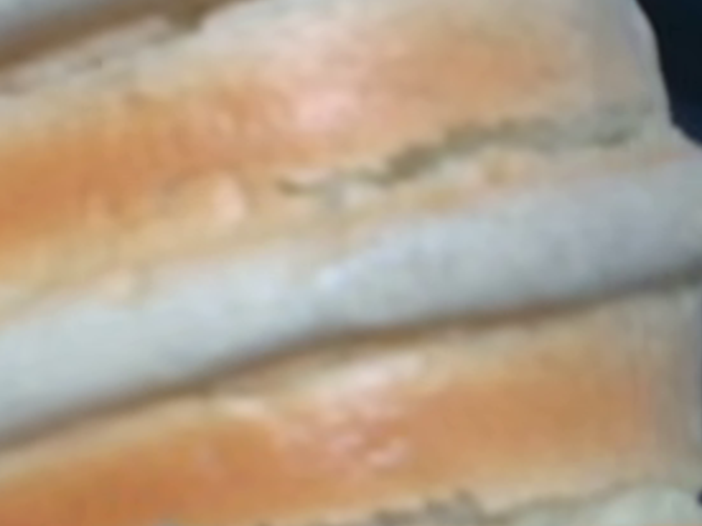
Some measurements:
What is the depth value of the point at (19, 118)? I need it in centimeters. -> 8.0 cm.
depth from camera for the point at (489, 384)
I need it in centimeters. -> 8.1 cm.
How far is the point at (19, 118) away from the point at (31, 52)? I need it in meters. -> 0.003 m.
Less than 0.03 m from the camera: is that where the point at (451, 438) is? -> No.
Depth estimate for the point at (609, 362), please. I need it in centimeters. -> 8.5 cm.
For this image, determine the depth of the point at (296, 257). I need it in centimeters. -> 7.8 cm.
